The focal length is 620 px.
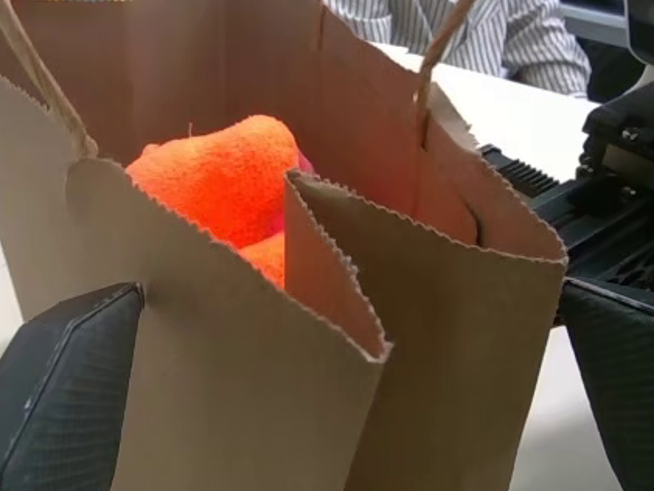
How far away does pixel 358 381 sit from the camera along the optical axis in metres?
0.079

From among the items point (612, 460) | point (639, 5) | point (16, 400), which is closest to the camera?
point (16, 400)

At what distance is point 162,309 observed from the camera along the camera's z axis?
0.102 m

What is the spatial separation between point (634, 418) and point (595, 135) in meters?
0.120

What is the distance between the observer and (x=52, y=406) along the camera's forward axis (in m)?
0.063

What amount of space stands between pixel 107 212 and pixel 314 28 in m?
0.140

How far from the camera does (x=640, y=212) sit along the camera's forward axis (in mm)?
173

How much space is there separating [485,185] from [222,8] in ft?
0.597

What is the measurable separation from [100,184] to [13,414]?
0.057 m

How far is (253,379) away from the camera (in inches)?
3.68

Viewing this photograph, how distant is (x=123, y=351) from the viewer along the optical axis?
8.6cm

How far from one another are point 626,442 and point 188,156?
5.44 inches

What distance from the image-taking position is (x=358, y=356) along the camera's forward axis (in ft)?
0.257

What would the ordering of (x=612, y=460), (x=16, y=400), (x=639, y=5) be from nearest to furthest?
1. (x=16, y=400)
2. (x=612, y=460)
3. (x=639, y=5)

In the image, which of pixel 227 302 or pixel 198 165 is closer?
pixel 227 302

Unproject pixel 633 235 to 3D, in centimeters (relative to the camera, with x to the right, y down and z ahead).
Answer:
(8.3, -0.3, 17.1)

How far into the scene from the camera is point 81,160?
0.370 feet

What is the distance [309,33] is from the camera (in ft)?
0.747

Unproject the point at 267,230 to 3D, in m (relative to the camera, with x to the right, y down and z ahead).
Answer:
(-0.017, -0.004, 0.185)

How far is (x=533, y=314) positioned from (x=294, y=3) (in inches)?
6.88

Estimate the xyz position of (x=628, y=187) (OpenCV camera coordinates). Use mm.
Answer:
(86, -17, 181)

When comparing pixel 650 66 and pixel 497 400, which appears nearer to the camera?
pixel 497 400

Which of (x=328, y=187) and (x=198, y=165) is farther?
(x=198, y=165)
